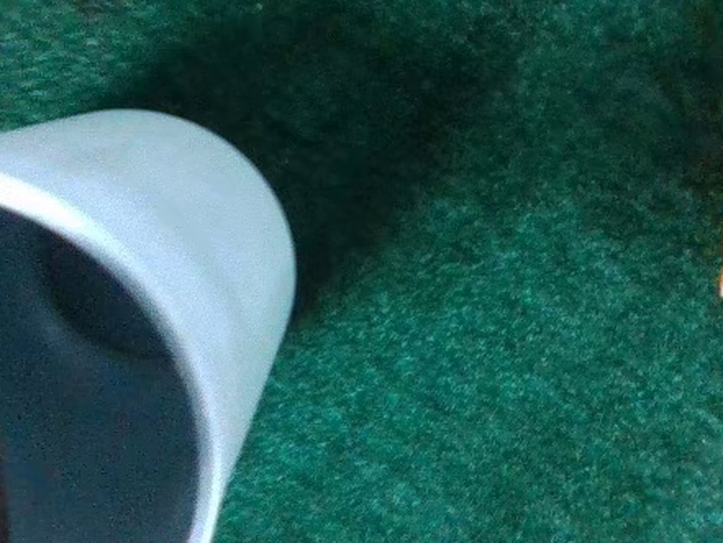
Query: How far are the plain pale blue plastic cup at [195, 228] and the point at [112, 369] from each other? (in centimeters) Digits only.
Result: 9.4
